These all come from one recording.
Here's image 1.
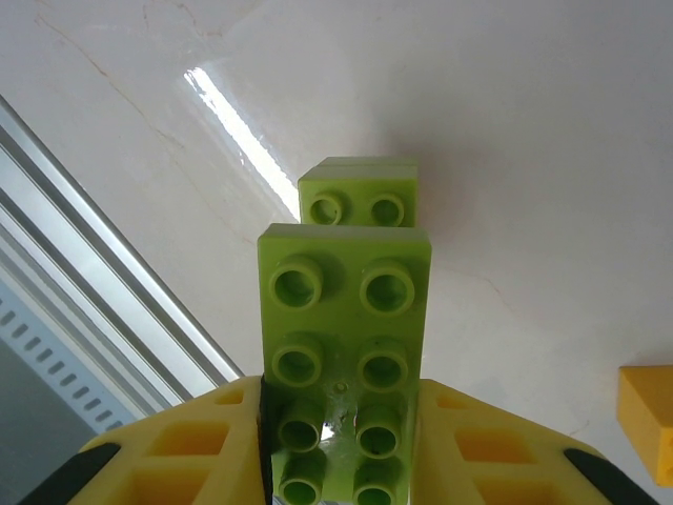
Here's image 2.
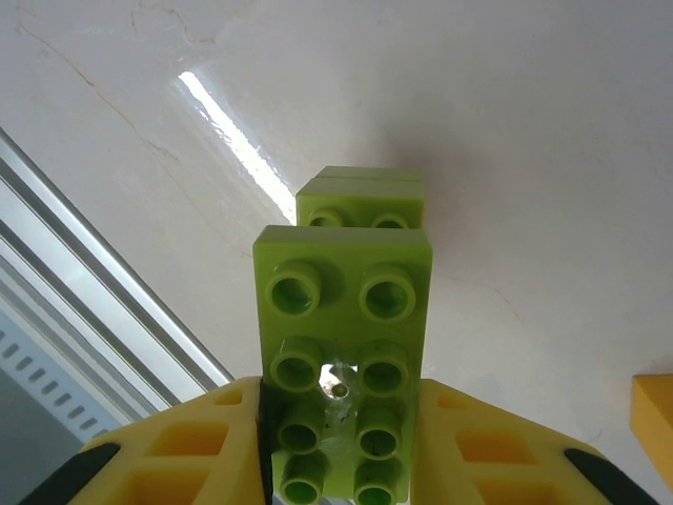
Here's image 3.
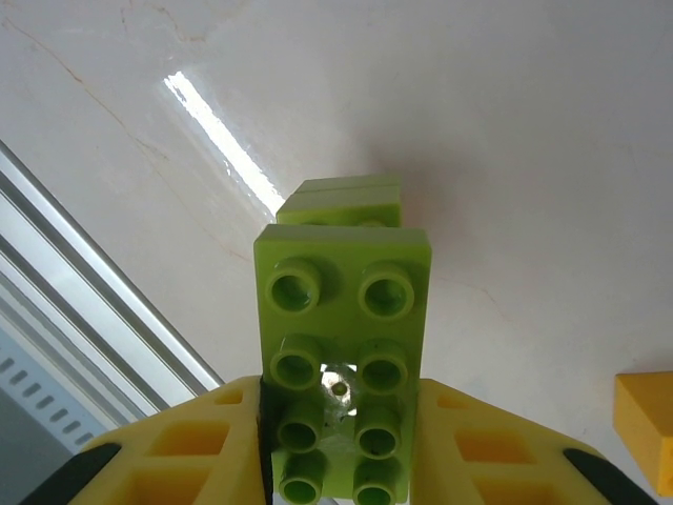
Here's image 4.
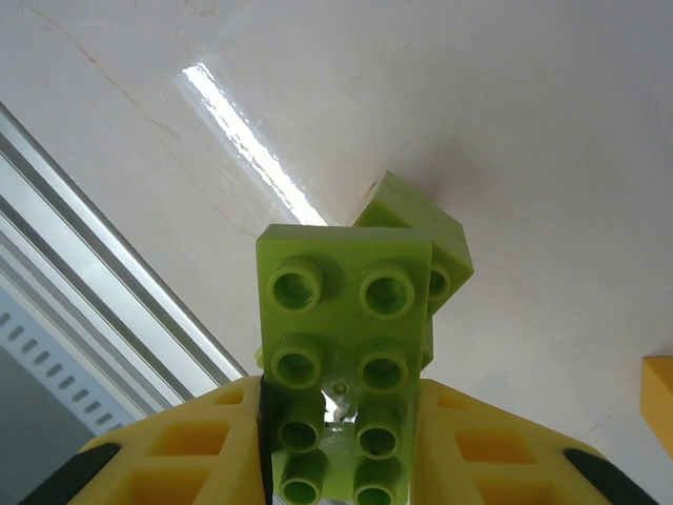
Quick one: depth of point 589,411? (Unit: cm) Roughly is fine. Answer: 20 cm.
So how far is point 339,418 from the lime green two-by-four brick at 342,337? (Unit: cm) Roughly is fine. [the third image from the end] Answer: 2 cm.
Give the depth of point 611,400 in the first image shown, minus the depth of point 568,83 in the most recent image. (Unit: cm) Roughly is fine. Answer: 5 cm.
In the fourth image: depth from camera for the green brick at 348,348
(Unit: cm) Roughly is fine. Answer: 8 cm.
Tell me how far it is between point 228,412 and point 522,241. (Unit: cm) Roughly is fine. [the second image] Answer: 14 cm.
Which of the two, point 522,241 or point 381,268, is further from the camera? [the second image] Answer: Point 522,241.
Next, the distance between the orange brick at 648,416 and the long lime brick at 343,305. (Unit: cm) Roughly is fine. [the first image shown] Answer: 17 cm.
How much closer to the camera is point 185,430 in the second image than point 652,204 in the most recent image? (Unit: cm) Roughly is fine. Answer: 9 cm.
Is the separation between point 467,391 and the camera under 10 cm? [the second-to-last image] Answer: No.
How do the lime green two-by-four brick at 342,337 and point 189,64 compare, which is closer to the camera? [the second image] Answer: The lime green two-by-four brick at 342,337.
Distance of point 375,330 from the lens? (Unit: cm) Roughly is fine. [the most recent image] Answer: 8 cm.
